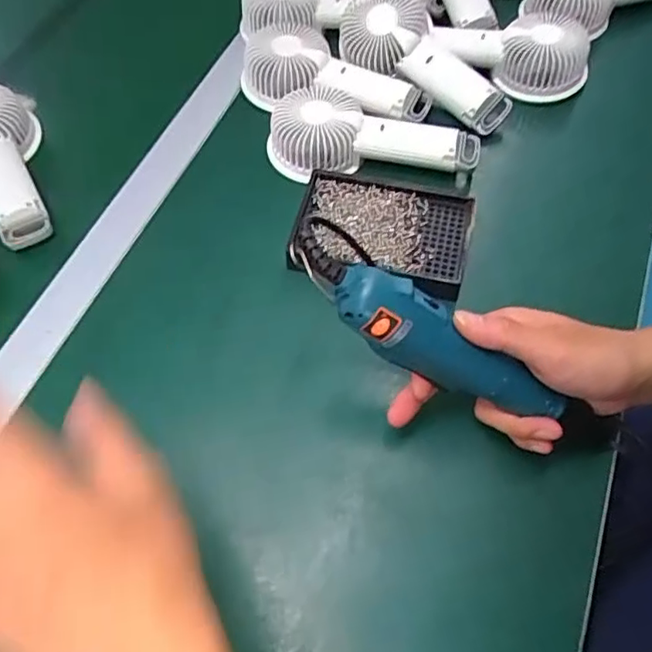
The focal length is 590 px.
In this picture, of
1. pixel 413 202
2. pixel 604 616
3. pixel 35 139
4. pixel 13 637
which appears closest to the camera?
pixel 13 637

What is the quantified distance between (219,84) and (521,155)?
12.01 inches

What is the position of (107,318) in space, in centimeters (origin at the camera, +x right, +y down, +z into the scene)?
(-18.1, -0.6, 49.0)

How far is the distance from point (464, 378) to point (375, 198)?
7.64 inches

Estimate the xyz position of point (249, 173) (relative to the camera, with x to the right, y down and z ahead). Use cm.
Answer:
(-6.9, -13.8, 53.3)

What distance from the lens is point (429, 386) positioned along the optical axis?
36.6 cm

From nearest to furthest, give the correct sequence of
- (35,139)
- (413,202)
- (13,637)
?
(13,637), (413,202), (35,139)

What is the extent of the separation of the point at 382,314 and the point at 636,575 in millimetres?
215

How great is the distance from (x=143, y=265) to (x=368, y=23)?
29.8 centimetres

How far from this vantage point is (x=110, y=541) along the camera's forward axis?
0.243m

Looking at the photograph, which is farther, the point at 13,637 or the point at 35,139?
the point at 35,139

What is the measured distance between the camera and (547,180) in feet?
1.816

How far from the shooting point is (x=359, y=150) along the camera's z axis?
1.664 feet

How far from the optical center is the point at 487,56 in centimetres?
55.8

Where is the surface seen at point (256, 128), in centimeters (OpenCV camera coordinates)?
(-6.4, -18.0, 54.1)

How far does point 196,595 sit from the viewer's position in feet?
0.831

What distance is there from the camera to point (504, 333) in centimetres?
33.3

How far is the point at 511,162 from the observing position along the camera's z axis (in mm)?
554

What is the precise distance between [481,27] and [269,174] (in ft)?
0.875

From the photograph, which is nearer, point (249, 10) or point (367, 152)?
point (367, 152)

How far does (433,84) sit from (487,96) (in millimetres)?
50

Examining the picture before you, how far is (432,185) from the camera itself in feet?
1.673
